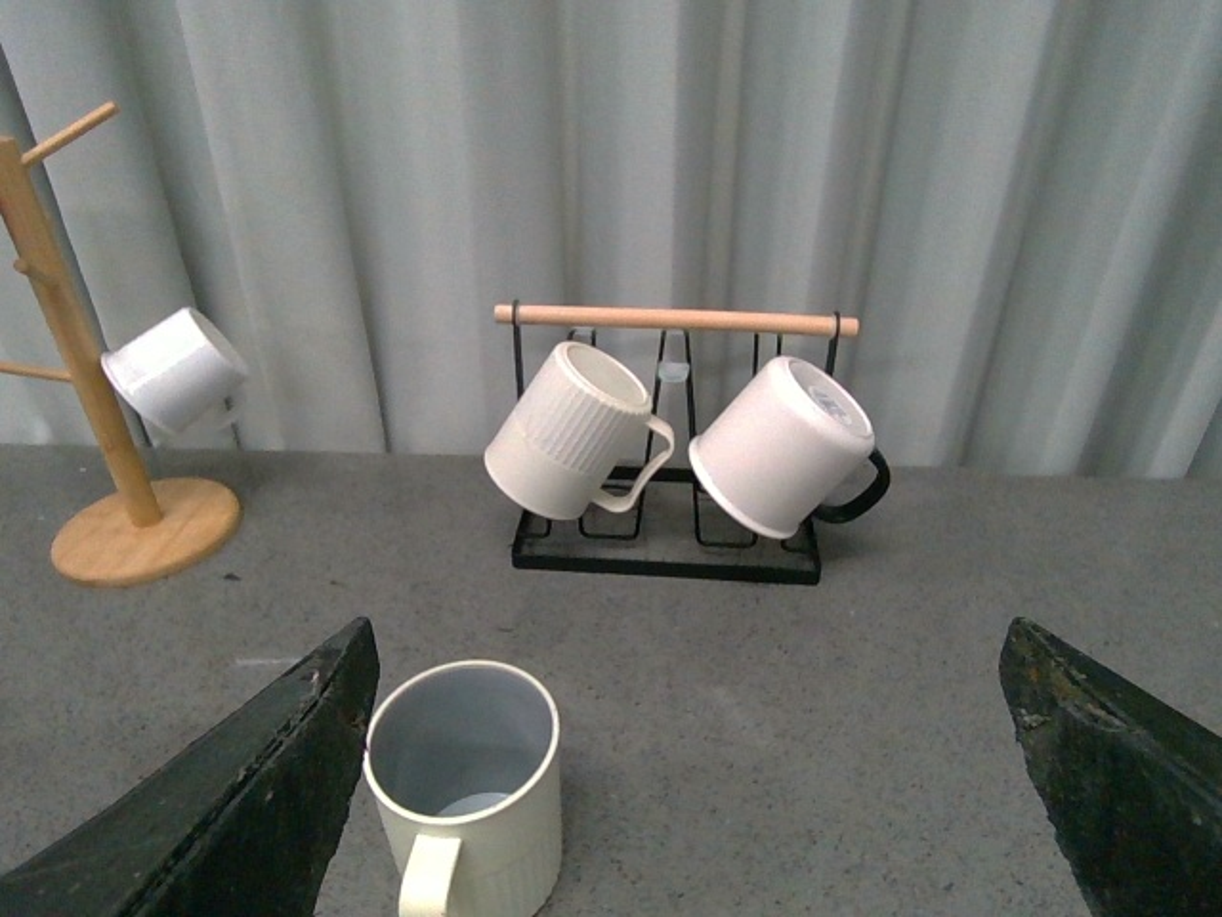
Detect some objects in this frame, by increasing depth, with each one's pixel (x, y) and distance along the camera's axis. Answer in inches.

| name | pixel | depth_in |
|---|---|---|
| white mug | [461, 767] | 15.1 |
| white mug | [793, 434] | 18.2 |
| white mug | [583, 409] | 18.8 |
| white mug | [180, 373] | 20.6 |
| wooden mug tree | [144, 532] | 23.0 |
| gray curtain | [1016, 207] | 23.1 |
| black metal dish rack | [674, 528] | 23.6 |

